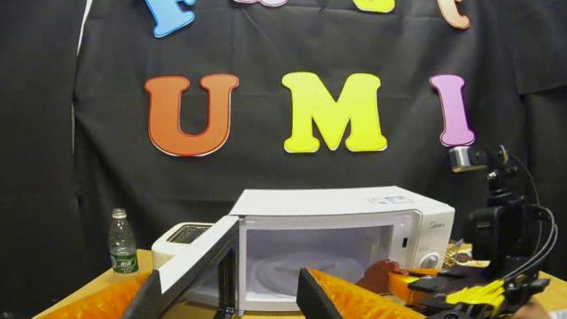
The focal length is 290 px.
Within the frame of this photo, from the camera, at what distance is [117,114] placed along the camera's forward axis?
78.3 cm

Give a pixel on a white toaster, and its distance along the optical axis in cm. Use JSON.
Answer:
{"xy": [181, 239], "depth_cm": 51.5}

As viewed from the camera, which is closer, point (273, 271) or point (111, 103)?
point (273, 271)

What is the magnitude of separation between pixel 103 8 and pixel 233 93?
64.8cm

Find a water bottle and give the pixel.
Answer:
(123, 241)

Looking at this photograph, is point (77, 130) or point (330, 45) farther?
point (330, 45)

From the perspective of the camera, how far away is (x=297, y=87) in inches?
34.80

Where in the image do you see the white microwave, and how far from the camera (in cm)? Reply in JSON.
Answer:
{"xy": [347, 205], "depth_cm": 50.9}

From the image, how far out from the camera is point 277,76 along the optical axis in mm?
879

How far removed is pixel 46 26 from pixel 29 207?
0.65 metres

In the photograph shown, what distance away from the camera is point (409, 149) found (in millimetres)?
885

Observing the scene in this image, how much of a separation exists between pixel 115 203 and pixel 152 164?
0.666 feet

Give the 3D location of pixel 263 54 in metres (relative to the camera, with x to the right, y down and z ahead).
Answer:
(-0.055, -0.390, 0.873)

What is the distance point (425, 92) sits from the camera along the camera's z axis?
894mm

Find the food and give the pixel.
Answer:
(379,272)

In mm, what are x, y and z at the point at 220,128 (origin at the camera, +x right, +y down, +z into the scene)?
(-189, -108, 846)

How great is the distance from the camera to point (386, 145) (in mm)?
900

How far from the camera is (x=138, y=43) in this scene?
80.8 cm

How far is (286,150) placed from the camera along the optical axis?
2.870 ft

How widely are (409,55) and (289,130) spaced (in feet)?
1.78

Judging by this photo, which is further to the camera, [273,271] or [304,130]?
[304,130]
